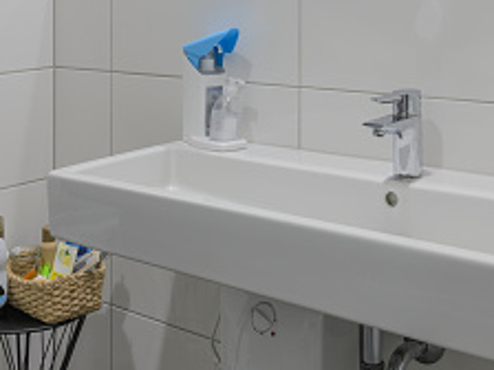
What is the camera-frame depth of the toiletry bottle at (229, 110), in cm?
169.9
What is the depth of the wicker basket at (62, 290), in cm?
177.1
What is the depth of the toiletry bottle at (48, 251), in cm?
191.2
